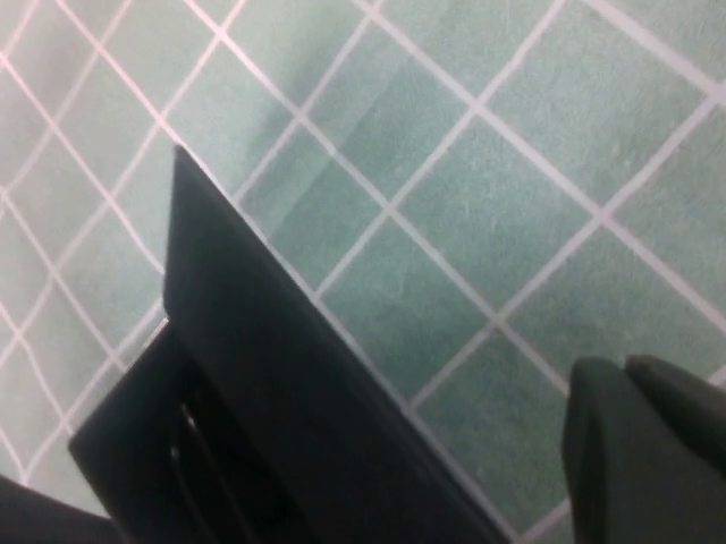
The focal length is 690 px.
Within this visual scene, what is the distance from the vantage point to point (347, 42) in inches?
9.70

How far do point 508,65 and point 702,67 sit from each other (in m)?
0.055

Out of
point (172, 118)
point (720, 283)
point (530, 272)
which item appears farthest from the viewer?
point (172, 118)

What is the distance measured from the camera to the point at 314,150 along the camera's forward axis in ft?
0.824

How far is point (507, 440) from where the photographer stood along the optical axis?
0.210 meters

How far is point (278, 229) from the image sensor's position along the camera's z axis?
257 millimetres

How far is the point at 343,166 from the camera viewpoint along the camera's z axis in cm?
24.5

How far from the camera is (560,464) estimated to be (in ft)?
0.663

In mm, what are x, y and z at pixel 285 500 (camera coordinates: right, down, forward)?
(-22, 64, 206)

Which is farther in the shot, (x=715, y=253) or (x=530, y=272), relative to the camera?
(x=530, y=272)

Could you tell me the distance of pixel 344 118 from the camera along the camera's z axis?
9.66 inches

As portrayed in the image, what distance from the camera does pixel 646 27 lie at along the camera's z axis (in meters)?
0.197

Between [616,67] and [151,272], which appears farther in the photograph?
[151,272]

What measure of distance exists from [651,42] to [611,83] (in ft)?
0.048

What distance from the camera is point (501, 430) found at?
0.211m

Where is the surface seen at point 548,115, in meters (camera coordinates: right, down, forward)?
(0.057, -0.052, 0.209)

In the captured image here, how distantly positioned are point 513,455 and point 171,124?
0.189 meters

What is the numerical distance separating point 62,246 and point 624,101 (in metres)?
0.244

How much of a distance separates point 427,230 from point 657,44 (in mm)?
85

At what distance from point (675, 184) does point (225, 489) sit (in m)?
0.162

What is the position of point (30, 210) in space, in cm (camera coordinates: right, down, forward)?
(-15.7, -3.6, 33.0)

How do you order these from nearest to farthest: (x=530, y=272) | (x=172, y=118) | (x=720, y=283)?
1. (x=720, y=283)
2. (x=530, y=272)
3. (x=172, y=118)

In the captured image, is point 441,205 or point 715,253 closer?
point 715,253
